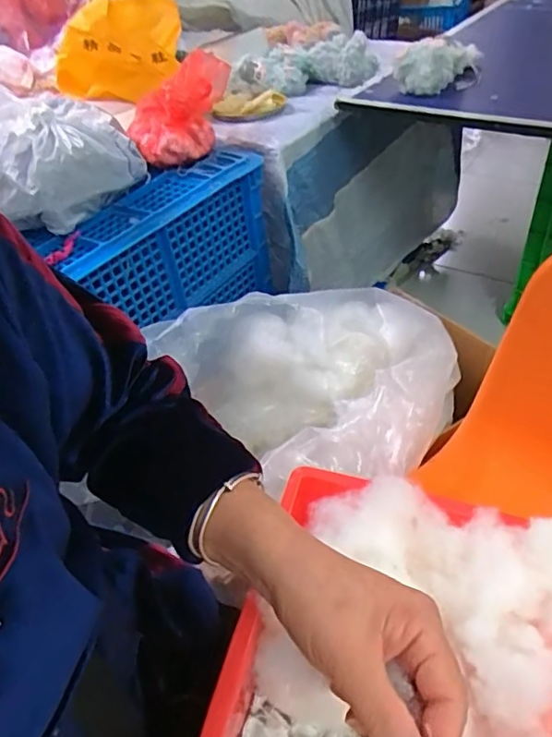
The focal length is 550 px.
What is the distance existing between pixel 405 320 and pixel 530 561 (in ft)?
1.48

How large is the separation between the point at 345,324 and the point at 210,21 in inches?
45.98

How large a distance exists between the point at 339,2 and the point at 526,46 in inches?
22.06

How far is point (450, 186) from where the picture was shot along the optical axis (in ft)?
4.73

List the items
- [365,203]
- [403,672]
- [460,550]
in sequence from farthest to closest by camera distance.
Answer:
[365,203]
[460,550]
[403,672]

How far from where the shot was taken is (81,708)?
342 millimetres

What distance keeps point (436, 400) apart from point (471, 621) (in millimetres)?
295

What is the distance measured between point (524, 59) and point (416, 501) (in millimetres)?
1279

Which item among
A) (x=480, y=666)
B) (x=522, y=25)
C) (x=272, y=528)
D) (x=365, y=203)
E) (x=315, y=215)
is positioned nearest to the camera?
(x=272, y=528)

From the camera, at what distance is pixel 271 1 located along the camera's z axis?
1558 mm

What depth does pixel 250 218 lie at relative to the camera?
2.897 feet

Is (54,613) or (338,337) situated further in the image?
(338,337)

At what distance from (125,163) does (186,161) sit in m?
0.14

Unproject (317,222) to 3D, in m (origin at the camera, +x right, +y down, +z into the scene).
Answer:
(0.073, -0.259, 0.978)

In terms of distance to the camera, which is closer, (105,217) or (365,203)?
(105,217)

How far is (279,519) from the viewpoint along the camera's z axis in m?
0.34

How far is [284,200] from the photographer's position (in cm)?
89.4

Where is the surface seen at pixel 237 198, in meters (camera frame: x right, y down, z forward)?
(-0.059, -0.260, 0.845)

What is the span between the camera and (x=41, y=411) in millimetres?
302

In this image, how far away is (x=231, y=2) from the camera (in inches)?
57.59

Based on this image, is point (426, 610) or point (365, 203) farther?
point (365, 203)

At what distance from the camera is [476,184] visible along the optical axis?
1981 millimetres

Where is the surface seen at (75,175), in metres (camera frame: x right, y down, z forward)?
(-0.242, -0.233, 0.666)
